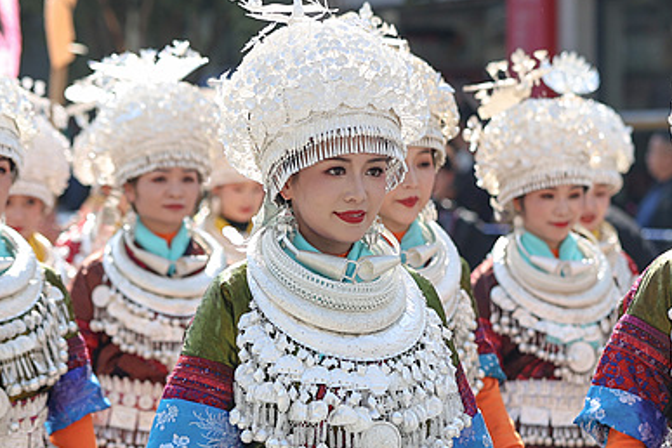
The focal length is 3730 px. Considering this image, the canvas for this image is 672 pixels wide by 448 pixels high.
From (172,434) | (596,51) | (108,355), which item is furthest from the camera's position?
(596,51)

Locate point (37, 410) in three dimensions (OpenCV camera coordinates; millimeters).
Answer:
(-758, 474, 9451)

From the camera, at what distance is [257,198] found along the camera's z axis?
44.1 ft

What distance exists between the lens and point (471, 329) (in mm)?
10395

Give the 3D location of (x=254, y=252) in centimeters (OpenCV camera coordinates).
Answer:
(-16, 6, 753)

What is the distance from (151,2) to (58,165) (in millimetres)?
18356

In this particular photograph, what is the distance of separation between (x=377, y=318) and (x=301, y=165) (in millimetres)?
345

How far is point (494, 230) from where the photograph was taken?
69.9 ft

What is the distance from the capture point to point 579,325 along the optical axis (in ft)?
38.3

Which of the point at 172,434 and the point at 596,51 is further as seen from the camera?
the point at 596,51

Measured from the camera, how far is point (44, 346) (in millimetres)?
9416

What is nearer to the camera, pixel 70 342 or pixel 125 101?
pixel 70 342

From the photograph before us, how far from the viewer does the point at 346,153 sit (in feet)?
24.1

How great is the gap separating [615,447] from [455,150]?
17.4 meters

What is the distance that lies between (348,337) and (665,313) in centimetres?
111

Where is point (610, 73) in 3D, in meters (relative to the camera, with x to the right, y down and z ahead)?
(2.63, -1.44, 35.74)

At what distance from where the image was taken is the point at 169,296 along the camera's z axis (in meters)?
11.5

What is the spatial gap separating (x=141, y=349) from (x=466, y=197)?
10.9m

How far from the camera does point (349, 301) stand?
7373 millimetres

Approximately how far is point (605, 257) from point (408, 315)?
191 inches

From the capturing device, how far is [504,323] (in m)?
11.6

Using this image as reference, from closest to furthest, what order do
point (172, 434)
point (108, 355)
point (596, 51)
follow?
point (172, 434)
point (108, 355)
point (596, 51)

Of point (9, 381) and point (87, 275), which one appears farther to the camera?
point (87, 275)
